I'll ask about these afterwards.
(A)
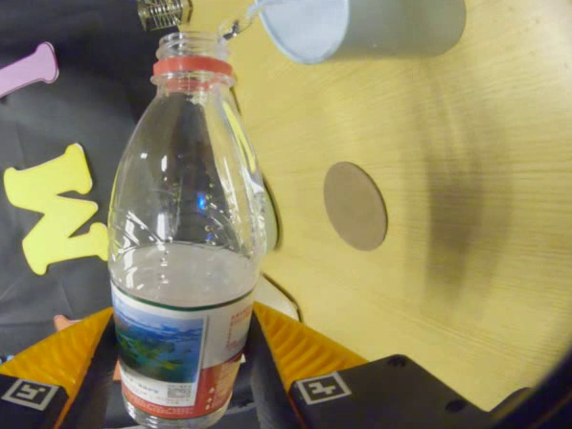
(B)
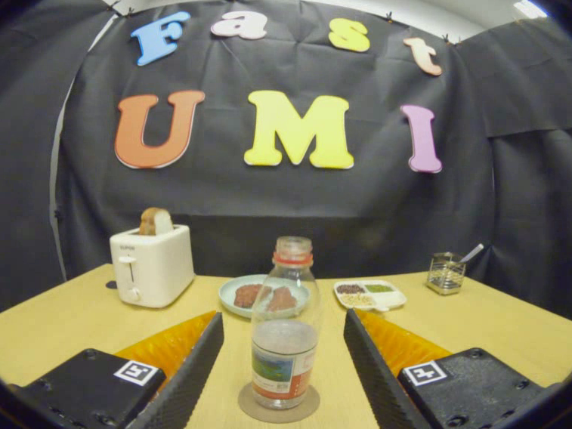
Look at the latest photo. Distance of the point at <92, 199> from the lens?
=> approximately 62.7 cm
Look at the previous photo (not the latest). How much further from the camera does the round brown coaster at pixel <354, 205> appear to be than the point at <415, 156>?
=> approximately 12.7 cm
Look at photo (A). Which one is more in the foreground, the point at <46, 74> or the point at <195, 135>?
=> the point at <195, 135>
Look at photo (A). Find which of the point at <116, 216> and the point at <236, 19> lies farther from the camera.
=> the point at <236, 19>
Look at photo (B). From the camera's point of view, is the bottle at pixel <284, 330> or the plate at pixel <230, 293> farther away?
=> the plate
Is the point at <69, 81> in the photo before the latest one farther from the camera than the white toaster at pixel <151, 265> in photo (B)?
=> yes
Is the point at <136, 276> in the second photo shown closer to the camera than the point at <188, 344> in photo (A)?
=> no
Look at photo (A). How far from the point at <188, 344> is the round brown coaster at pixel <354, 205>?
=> approximately 35.8 cm
